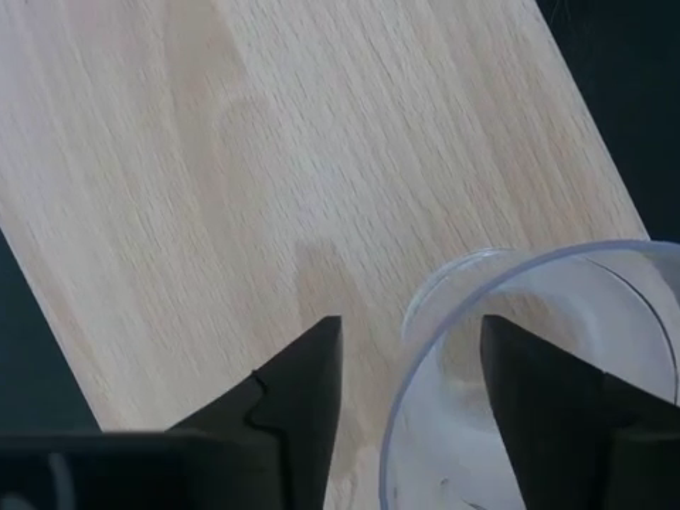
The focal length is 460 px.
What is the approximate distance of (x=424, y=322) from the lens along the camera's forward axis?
0.503 ft

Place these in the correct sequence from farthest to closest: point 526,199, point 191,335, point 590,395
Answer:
point 191,335 → point 526,199 → point 590,395

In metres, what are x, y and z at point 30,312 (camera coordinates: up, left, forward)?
(-0.024, 0.130, 0.201)

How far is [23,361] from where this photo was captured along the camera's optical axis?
0.206 m

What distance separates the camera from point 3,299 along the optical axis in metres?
0.205

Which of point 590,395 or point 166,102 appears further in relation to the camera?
point 166,102

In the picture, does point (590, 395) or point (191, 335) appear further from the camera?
point (191, 335)

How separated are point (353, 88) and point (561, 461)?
0.413ft

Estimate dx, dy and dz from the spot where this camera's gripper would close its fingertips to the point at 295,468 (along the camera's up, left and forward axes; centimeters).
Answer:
(-1.0, 2.4, -4.4)

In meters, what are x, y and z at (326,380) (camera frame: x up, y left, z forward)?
(-0.022, 0.002, 0.082)

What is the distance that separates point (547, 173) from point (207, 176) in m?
0.113

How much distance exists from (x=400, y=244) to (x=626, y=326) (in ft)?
0.269

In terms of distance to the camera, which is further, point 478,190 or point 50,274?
point 50,274

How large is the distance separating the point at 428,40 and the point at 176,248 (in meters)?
0.110

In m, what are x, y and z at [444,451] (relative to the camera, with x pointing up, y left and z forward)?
(-0.068, -0.036, 0.157)

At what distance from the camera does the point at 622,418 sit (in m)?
0.057

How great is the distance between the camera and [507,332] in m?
0.091

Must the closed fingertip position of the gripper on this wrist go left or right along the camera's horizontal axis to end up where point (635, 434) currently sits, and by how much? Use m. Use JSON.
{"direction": "right", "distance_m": 0.018}

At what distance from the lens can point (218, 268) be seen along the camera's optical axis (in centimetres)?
16.3

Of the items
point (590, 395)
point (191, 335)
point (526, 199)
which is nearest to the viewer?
point (590, 395)

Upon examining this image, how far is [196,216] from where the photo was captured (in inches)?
6.40

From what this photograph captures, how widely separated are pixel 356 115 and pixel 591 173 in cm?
7.8

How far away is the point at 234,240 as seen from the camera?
162 millimetres

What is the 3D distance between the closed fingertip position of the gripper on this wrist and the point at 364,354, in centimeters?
5.3

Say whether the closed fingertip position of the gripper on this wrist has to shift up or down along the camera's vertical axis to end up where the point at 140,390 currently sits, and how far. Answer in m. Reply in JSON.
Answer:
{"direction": "down", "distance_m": 0.029}

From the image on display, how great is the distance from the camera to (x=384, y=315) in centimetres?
15.6

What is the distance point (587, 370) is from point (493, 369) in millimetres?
24
